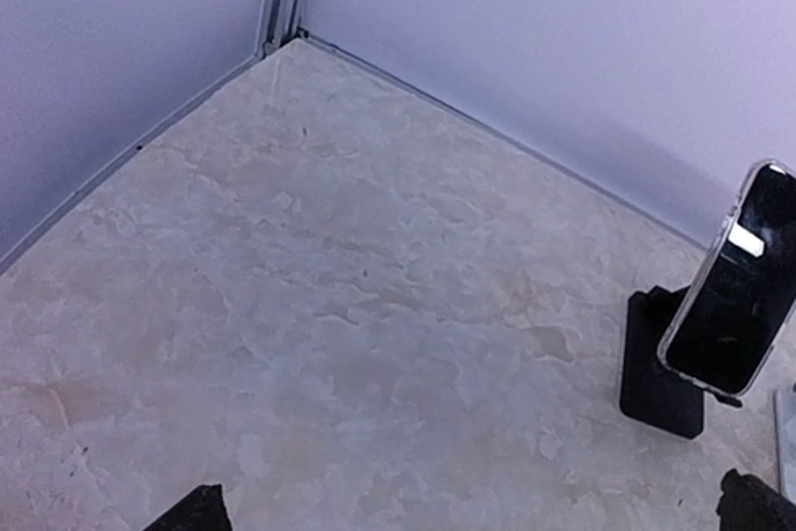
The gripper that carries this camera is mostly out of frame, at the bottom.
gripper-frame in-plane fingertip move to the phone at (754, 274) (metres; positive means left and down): (-0.182, 0.083)
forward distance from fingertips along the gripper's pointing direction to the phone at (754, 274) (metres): 0.228
